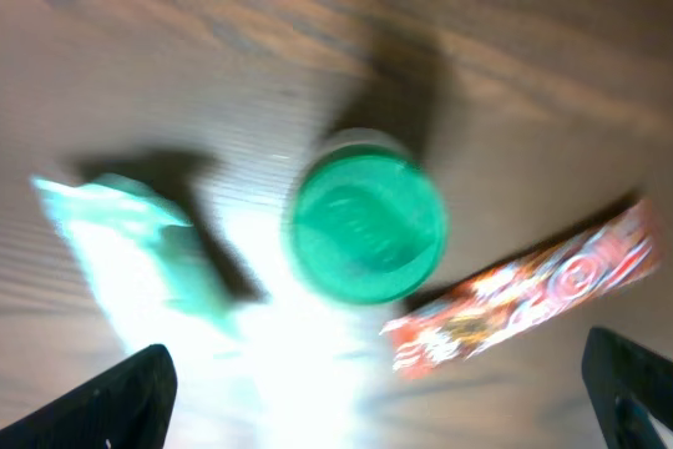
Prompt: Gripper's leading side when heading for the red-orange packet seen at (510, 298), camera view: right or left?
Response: right

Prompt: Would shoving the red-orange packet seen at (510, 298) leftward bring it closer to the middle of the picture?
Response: yes

